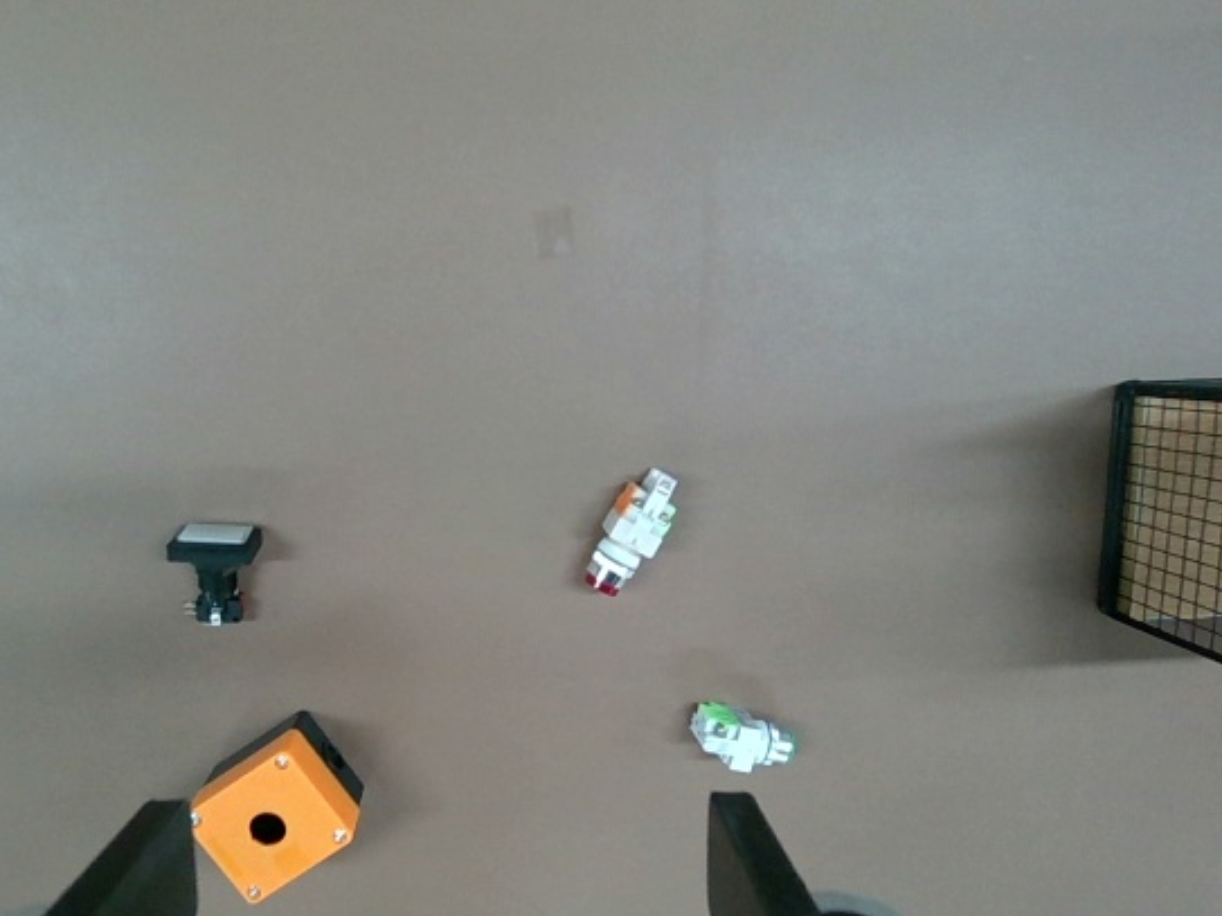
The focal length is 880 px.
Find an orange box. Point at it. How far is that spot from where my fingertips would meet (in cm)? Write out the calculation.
Where the fingertips would meet: pixel (456, 816), depth ~ 16.4 cm
Orange box: pixel (275, 809), depth ~ 51.5 cm
Forward = object depth - fingertip depth = 51.5 - 16.4 = 35.1 cm
Right of the fingertips ~ -12.9 cm
Down from the fingertips ~ 12.9 cm
Total distance = sqrt(forward**2 + right**2 + down**2) = sqrt(35.1**2 + (-12.9)**2 + 12.9**2) = 39.6 cm
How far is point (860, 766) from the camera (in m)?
0.60
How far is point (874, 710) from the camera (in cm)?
59.4
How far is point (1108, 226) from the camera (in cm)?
54.7
